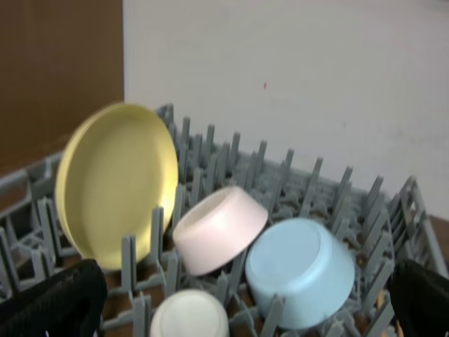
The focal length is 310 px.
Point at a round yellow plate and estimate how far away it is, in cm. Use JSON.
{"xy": [117, 168], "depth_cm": 34.7}
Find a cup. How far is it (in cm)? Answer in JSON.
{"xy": [298, 262], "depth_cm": 29.7}
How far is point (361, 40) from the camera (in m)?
0.54
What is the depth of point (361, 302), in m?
0.37
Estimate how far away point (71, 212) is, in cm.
28.1
